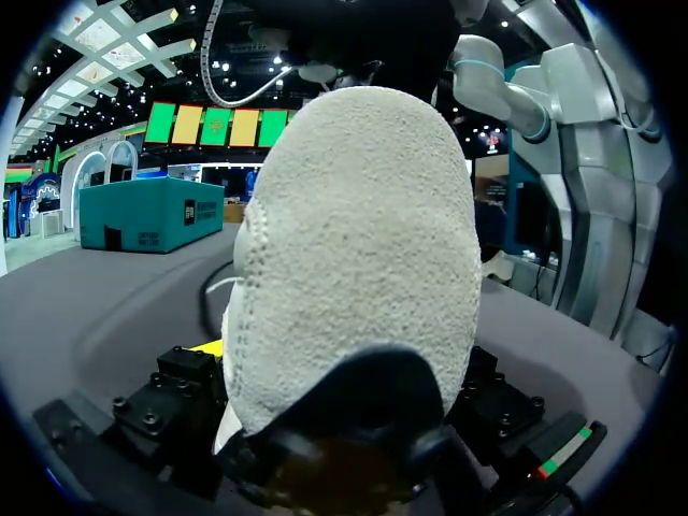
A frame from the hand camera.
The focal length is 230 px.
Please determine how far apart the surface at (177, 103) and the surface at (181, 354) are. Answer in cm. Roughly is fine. ~641 centimeters
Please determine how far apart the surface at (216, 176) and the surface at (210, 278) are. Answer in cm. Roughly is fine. ~498 centimeters
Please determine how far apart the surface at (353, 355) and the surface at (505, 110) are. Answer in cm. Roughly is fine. ~58 centimeters
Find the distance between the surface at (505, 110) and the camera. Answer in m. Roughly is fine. ~0.32 meters
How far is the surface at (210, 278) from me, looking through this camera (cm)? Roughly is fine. ~26 centimeters
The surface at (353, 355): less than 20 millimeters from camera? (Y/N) N
